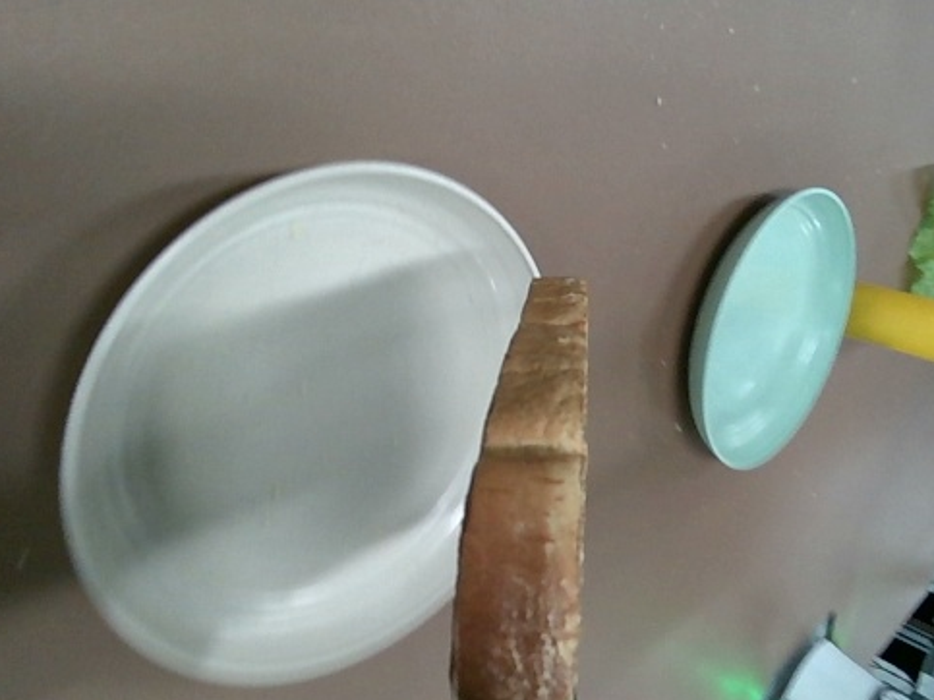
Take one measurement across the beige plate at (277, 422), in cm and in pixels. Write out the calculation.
Physical size: about 19.0 cm
Edges: (211, 681), (351, 164)
Apparent size = sqrt((351 - 211)^2 + (681 - 164)^2) = 536 px
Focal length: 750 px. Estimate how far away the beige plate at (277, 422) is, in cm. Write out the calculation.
Depth = focal length * physical size / apparent size = 750 * 19.0 / 536 = 26.6 cm
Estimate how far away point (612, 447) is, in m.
0.463
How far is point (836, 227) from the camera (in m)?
0.545
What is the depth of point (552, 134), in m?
0.343
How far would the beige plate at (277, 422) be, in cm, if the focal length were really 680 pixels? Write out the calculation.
Depth = focal length * physical size / apparent size = 680 * 19.0 / 536 = 24.1 cm
